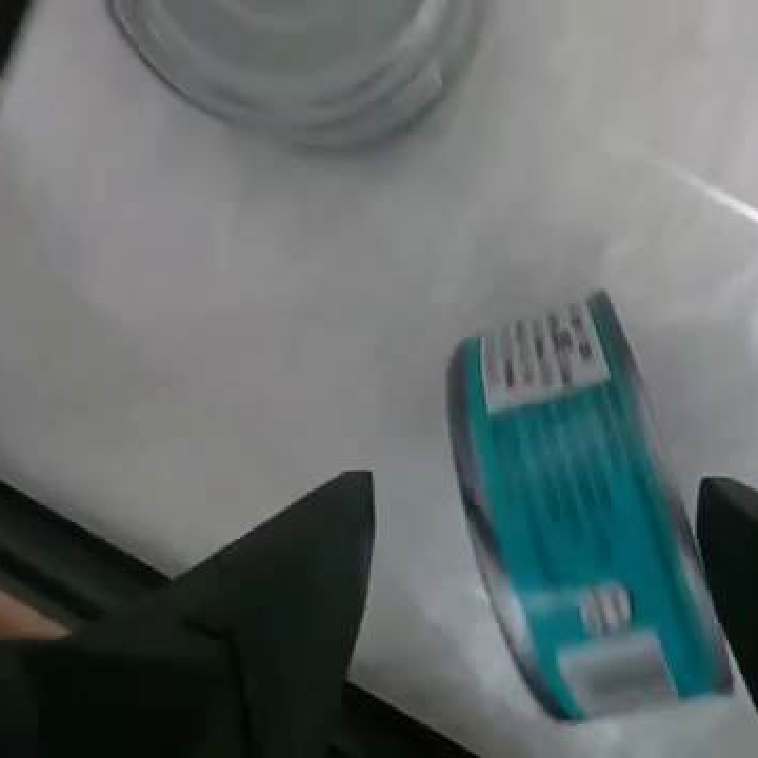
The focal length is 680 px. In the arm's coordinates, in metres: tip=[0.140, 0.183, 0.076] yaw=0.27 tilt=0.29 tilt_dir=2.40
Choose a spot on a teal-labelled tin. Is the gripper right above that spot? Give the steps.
Teal-labelled tin: pixel (582, 506)
Going straight down, the gripper lands at: (543, 498)
Error right in the image: about 0.006 m
Error up in the image: about 0.000 m
Image right, in the arm's axes = (cos(yaw), sin(yaw)) = (cos(0.27), sin(0.27)) = (0.964, 0.267)
Image up, in the arm's axes = (-sin(yaw), cos(yaw)) = (-0.267, 0.964)
Move = error right * image right + error up * image up = 0.006 * (0.964, 0.267) + 0.000 * (-0.267, 0.964) = (0.006, 0.002) m
New position = tip + move = (0.140, 0.183) + (0.006, 0.002) = (0.146, 0.185) m
Distance to move = sqrt(0.006^2 + 0.002^2) = 0.006 m
Lined up (within 0.02 m)? 0.006 < 0.02, so yes
